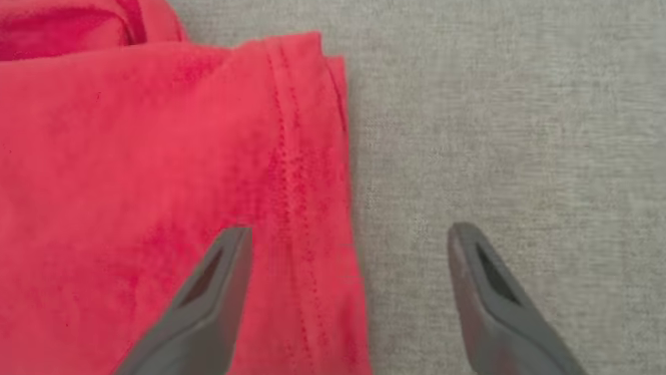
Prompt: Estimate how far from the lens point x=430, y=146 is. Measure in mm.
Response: 159 millimeters

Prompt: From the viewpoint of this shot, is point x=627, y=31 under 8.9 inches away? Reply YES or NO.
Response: YES

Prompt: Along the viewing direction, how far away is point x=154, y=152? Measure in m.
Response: 0.148 meters

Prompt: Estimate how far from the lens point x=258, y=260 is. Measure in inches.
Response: 5.5 inches

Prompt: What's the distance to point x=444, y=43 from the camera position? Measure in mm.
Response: 175 millimeters

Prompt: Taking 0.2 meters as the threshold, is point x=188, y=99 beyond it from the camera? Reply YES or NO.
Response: NO

